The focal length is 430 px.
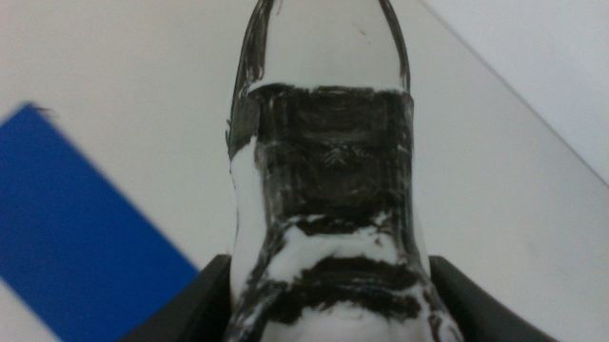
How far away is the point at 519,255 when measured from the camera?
0.357m

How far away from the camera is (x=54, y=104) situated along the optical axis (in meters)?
0.340

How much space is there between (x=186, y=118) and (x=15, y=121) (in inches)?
5.09

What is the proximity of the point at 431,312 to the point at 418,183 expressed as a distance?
0.263m

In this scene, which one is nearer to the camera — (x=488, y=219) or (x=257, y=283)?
(x=257, y=283)

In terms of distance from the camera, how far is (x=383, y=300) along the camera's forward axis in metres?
0.090

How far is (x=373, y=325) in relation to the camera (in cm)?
8.8

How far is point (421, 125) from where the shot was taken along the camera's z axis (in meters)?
0.369

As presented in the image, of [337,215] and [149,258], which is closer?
[337,215]

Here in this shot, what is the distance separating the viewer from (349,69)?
12.2 cm

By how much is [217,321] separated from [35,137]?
310 mm

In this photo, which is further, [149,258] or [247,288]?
[149,258]

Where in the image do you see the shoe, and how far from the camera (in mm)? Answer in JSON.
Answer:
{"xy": [327, 190], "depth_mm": 102}

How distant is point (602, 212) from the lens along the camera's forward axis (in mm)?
371

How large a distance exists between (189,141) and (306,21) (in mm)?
240

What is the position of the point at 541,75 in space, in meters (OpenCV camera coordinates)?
(0.191, -0.076, 0.349)

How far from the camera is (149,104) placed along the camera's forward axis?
1.138 ft

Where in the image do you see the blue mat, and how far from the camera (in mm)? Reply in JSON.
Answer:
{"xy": [82, 228], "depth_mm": 326}

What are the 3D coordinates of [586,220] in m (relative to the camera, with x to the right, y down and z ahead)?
(0.240, 0.043, 0.368)
